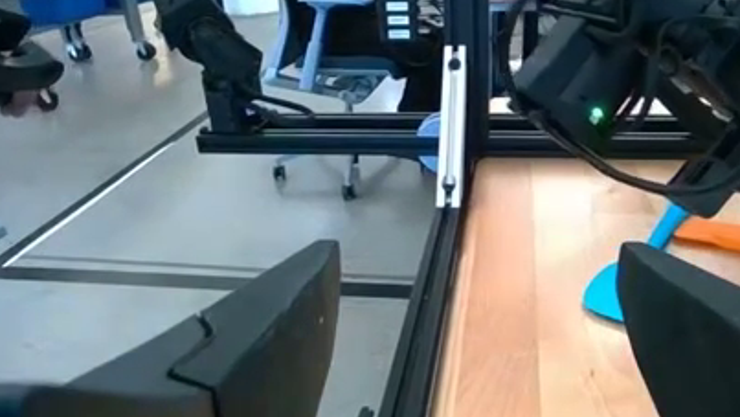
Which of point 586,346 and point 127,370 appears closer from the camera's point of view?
point 127,370

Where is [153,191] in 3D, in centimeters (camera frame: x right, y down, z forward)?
(-89.7, -7.5, 259.4)

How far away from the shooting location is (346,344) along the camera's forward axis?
63.48 inches

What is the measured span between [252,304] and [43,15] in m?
4.521

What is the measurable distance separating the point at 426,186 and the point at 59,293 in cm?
132.9

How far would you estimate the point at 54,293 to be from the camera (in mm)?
1966

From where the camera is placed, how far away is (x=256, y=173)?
269.0 cm

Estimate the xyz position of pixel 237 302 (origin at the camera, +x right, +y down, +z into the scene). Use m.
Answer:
(-0.017, 0.012, 0.081)

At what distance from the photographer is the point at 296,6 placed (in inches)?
83.23

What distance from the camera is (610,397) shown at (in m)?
0.290

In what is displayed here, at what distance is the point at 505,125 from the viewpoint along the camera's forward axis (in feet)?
1.933

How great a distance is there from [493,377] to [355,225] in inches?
73.86

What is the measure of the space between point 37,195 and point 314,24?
57.48 inches

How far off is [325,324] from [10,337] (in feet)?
6.508

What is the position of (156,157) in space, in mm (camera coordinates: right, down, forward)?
(-1005, -252, 2943)

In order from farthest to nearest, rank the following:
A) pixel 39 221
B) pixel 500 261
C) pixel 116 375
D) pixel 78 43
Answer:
pixel 78 43 > pixel 39 221 > pixel 500 261 > pixel 116 375

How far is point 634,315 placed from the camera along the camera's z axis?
0.320ft

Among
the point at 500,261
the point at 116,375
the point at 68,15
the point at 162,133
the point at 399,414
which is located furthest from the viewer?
the point at 68,15

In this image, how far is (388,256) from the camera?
1.986m

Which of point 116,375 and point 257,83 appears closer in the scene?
point 116,375

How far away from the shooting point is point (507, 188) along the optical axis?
0.505 m

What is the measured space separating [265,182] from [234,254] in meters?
0.574

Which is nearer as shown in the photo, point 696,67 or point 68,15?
point 696,67
